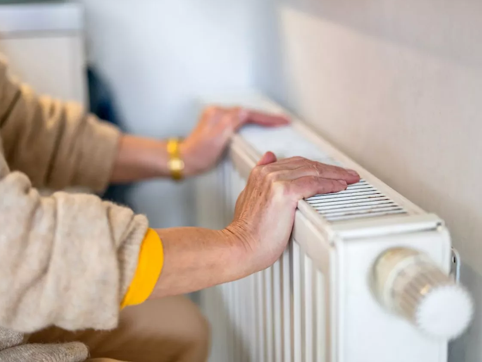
How big is the gold bracelet seen at (175, 159) along its longest side in metres? Round it. Digits only. 0.06
Which is farther away in this picture, the gold bracelet seen at (175, 159) or the yellow shirt sleeve seen at (145, 270)? gold bracelet
